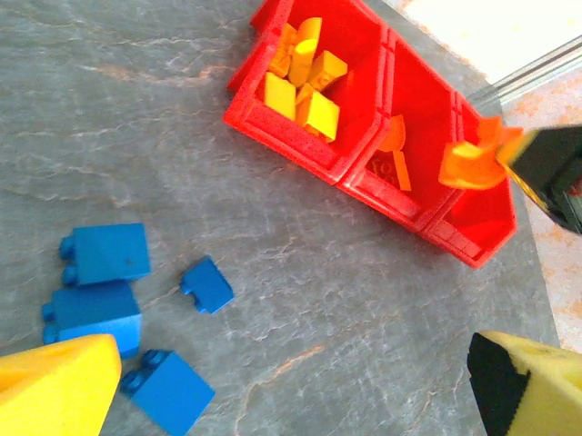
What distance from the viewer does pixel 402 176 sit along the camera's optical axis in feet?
1.280

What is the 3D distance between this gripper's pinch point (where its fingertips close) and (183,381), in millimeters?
141

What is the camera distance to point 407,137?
0.454 meters

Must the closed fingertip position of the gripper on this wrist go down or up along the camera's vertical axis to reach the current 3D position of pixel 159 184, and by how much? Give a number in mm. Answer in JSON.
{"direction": "up", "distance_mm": 60}

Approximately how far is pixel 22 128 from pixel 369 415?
0.348 m

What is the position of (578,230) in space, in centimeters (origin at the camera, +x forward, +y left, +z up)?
(24.5, -20.2, -0.8)

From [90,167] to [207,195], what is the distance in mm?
84

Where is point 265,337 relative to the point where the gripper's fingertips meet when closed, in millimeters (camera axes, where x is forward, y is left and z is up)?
(186, 17, -58)

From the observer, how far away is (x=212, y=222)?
0.917 feet

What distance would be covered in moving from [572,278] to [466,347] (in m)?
0.355

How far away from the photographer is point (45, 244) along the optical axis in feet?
0.691

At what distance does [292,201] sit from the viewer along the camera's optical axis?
334mm

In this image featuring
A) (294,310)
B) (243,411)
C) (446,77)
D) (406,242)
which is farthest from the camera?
(446,77)

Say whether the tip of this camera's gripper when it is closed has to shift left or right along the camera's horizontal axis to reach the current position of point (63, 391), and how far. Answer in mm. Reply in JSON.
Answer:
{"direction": "left", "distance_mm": 49}

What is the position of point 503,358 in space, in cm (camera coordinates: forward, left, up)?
(7.6, -4.7, -3.0)

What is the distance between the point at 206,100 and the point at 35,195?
15.3 centimetres

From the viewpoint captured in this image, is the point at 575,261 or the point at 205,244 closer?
the point at 205,244

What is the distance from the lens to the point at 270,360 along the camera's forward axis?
27.6cm

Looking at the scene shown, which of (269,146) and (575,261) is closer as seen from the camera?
(269,146)

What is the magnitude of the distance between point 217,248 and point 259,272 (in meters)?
0.041

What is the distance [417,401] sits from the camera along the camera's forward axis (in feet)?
1.180

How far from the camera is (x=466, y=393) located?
410mm

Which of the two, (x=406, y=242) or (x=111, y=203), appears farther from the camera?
(x=406, y=242)

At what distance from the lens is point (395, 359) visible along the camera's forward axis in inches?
14.04

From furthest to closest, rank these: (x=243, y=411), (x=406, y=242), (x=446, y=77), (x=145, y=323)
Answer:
1. (x=446, y=77)
2. (x=406, y=242)
3. (x=243, y=411)
4. (x=145, y=323)

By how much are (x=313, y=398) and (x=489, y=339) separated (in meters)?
0.240

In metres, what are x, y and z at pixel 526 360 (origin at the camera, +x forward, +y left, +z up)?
(0.071, -0.048, -0.028)
